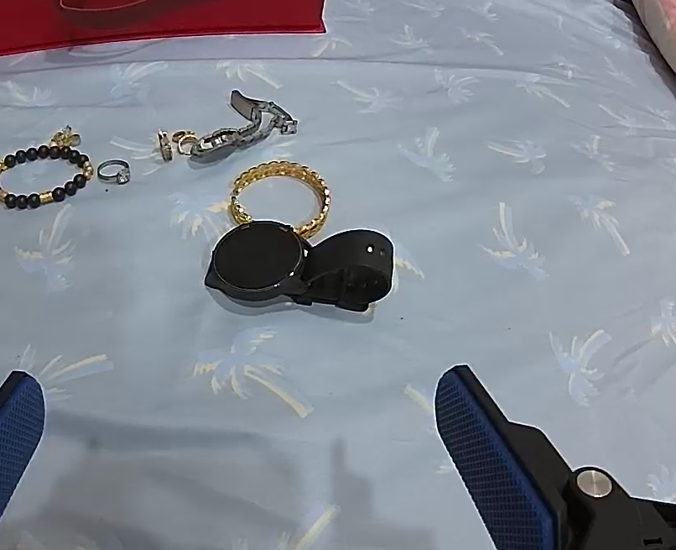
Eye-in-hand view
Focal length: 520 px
I'd like to know which is nearer the camera: the spot at pixel <98, 29> or the spot at pixel <616, 410>. Reply in plain English.
The spot at pixel <616, 410>, it seems.

how far away is the spot at pixel <544, 381> from the spot at pixel <209, 75>
(Unit: cm) Reply in plain English.
My estimate is 31.5 cm.

So which is further, the spot at pixel <544, 381> or the spot at pixel <8, 416>? Reply in plain English.
The spot at pixel <544, 381> is more distant.

Who's farther from the camera here, the spot at pixel <2, 191> or the spot at pixel <209, 75>? Reply in plain English.
the spot at pixel <209, 75>

Would you say the spot at pixel <285, 3> lies more than 30 cm from where the camera is? Reply YES or NO.
YES

